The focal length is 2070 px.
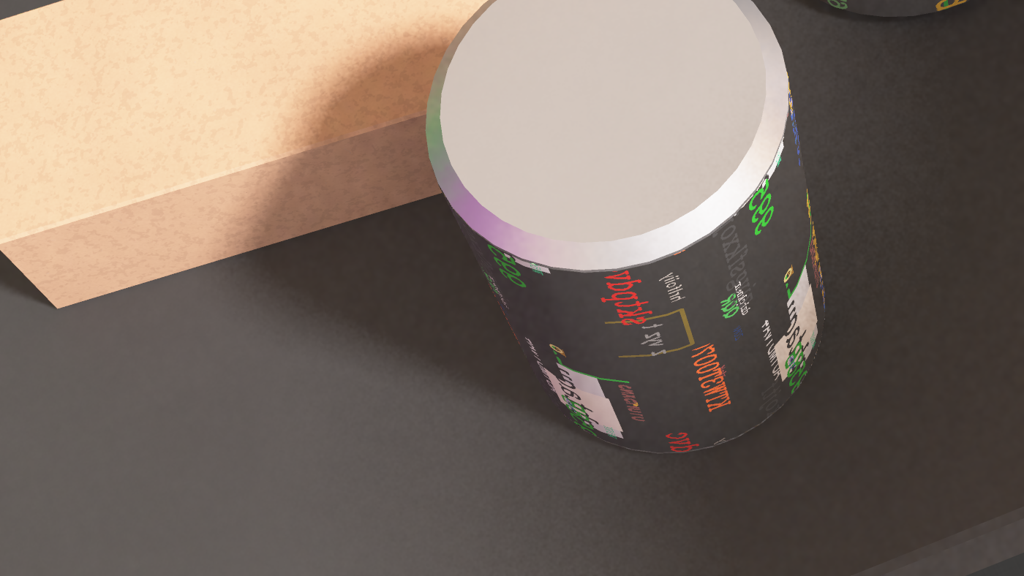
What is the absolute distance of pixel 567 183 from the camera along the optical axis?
15.98 inches

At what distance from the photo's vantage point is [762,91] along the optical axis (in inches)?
15.97

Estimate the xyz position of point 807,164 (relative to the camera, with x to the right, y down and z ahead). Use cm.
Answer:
(7.4, -3.1, 52.1)

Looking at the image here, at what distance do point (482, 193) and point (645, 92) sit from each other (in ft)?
0.125

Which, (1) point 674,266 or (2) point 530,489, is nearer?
(1) point 674,266

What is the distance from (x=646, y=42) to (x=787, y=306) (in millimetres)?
74

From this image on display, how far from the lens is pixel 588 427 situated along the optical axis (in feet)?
1.618

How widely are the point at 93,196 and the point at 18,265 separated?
0.030 meters

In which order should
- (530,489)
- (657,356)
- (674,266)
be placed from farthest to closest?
1. (530,489)
2. (657,356)
3. (674,266)

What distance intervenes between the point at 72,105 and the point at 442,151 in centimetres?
14.8

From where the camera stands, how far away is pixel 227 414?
1.721ft

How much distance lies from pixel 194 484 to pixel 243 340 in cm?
4.0

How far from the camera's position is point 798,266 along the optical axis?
45.0 centimetres

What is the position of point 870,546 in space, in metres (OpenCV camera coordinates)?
(0.082, 0.059, 0.476)

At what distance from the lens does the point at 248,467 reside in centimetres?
51.7

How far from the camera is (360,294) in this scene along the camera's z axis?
0.531m

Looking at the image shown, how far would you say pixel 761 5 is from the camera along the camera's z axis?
1.782ft

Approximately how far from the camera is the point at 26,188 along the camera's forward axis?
518mm

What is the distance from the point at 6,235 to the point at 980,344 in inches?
9.41

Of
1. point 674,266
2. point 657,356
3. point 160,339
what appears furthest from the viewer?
point 160,339

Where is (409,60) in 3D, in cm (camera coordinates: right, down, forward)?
(-2.5, -5.6, 51.0)

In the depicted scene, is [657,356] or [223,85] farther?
[223,85]
